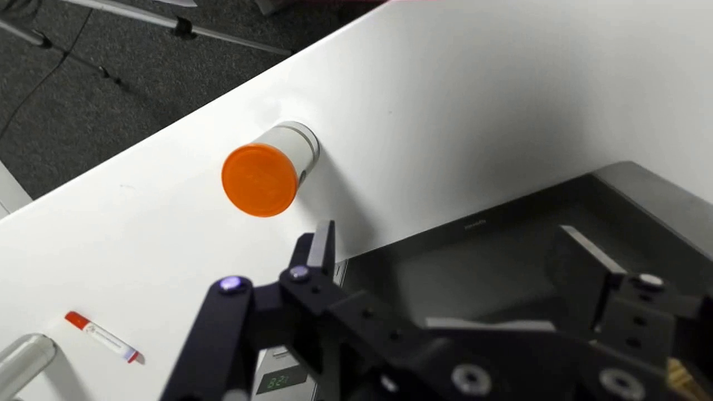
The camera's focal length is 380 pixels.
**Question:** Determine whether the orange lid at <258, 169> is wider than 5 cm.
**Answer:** yes

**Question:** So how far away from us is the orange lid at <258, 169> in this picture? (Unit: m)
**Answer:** 0.373 m

